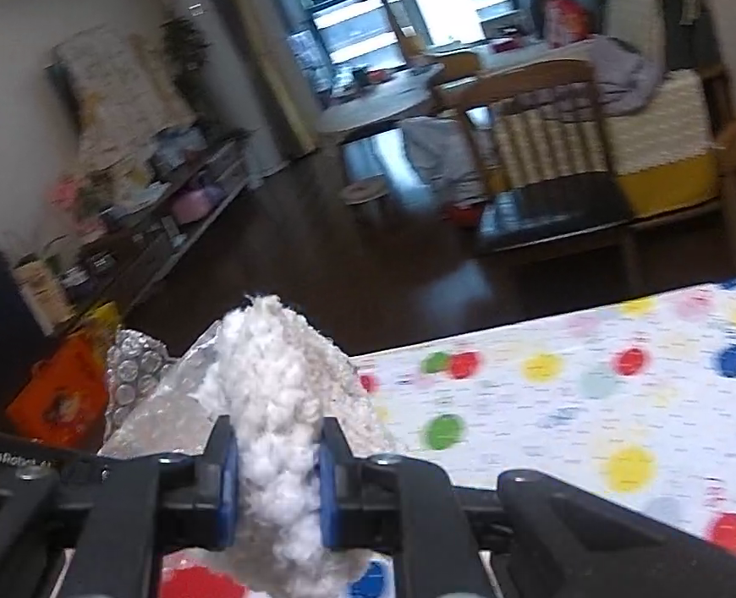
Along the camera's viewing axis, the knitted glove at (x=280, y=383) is 15 cm out.
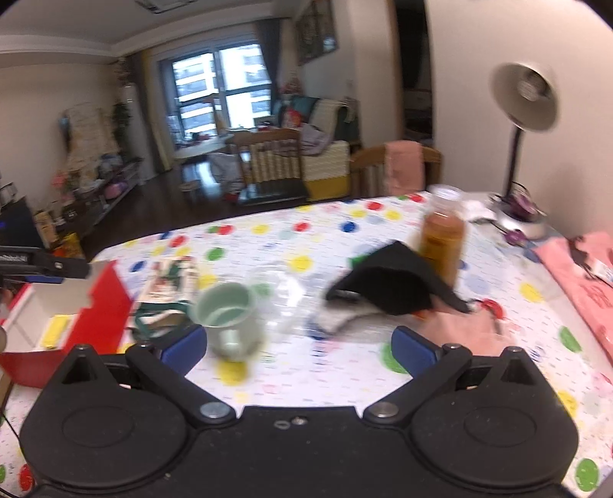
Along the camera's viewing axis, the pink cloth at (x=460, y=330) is 25 cm out.
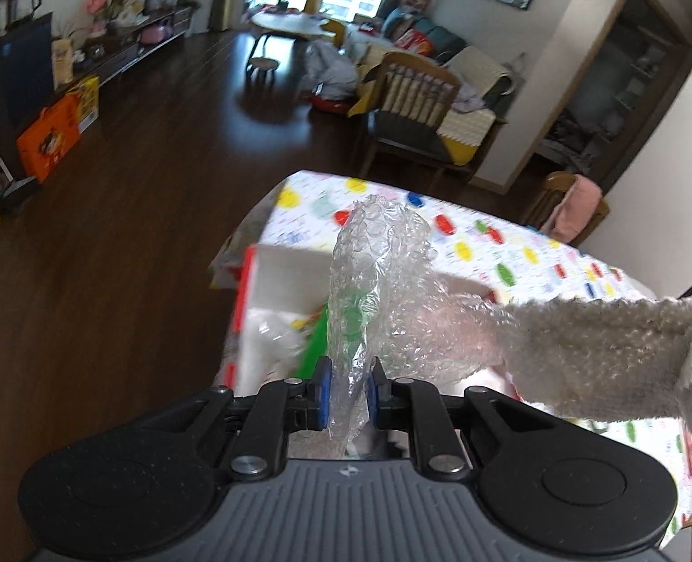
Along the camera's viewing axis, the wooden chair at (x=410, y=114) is 166 cm out.
